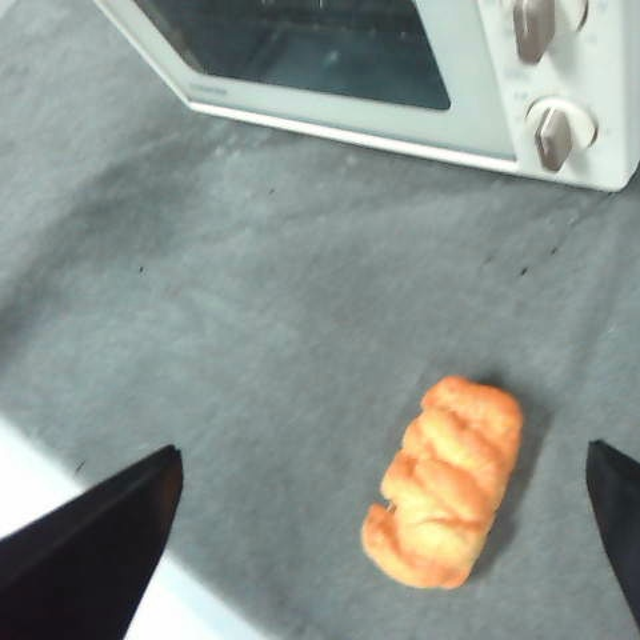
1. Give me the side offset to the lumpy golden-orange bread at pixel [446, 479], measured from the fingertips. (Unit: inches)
1.2 inches to the right, roughly.
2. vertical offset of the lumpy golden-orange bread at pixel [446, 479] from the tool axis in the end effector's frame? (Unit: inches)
The gripper should go 4.3 inches down.
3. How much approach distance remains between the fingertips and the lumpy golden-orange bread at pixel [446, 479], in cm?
Approx. 14.4 centimetres.
